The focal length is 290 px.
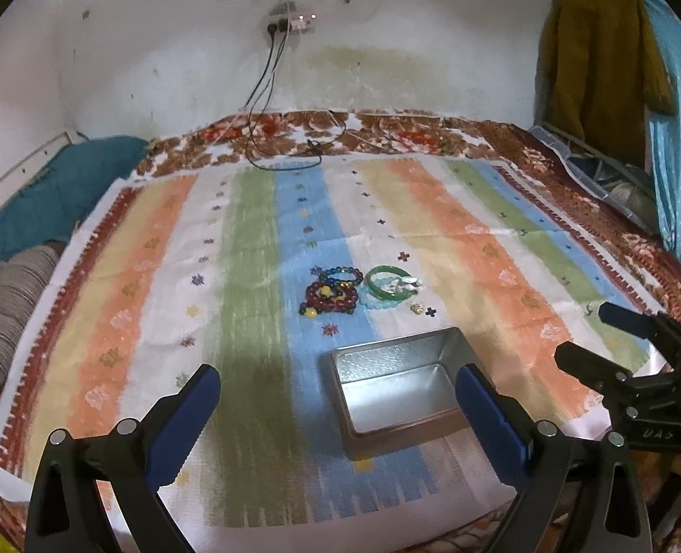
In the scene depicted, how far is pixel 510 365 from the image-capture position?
0.318 m

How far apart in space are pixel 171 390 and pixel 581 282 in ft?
2.404

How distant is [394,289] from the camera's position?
1.381ft

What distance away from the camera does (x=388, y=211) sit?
1.914ft

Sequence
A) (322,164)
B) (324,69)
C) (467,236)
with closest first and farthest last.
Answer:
(467,236) < (322,164) < (324,69)

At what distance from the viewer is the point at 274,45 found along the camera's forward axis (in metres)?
0.761

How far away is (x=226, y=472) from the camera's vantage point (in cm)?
21.7

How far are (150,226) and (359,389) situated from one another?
21.68 inches

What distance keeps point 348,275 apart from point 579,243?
2.069ft

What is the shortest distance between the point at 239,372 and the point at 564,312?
1.684 ft

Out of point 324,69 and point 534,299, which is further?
point 324,69

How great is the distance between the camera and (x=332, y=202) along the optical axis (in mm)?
607

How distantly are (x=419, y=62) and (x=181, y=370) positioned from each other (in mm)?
1228

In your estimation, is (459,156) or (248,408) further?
(459,156)

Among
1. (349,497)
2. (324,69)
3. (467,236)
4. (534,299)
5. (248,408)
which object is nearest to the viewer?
(349,497)

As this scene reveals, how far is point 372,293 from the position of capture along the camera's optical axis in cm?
41.6

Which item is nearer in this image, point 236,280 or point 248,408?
point 248,408

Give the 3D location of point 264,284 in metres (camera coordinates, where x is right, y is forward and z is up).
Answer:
(-0.113, 0.420, -0.011)

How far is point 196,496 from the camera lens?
0.191 m

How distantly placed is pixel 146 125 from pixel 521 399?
1.341 m

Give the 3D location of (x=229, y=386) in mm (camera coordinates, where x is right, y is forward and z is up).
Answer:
(-124, 290, -122)

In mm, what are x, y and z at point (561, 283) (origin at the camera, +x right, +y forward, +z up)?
(430, 444, -10)

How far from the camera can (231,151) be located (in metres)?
0.813
